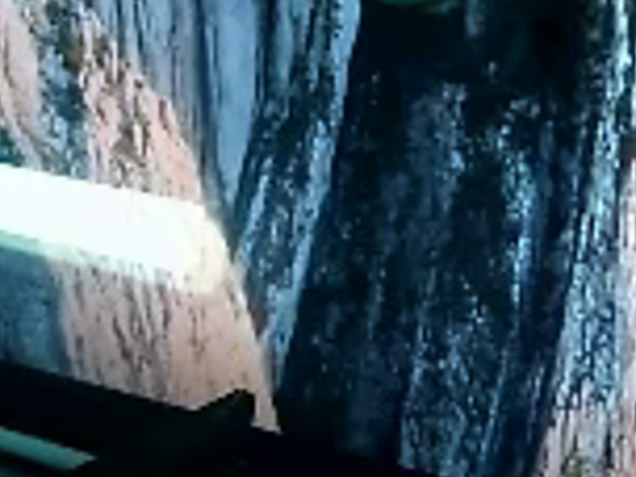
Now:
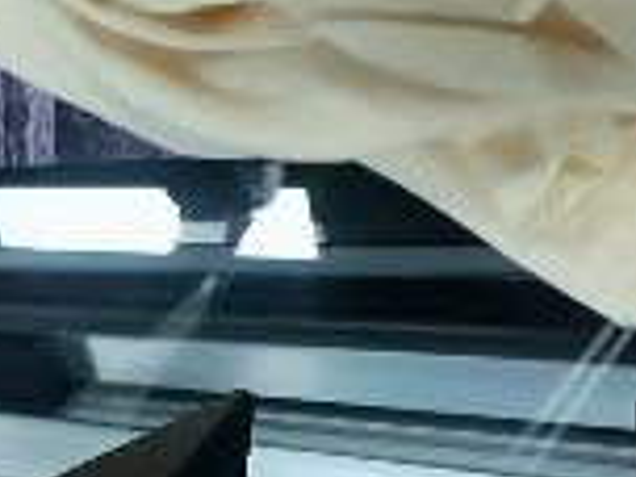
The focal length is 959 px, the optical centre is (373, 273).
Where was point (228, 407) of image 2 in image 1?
on the gripper
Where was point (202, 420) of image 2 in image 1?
on the gripper
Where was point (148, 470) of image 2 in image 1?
on the gripper
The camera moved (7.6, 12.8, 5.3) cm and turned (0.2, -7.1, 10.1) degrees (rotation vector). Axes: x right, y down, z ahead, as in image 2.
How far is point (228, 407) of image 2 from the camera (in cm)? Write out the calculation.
In image 1: it moves with the camera, so can't triangulate
Estimated depth ≈ 15.5 cm
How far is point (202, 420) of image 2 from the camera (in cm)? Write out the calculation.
In image 1: it moves with the camera, so can't triangulate
Estimated depth ≈ 14.8 cm
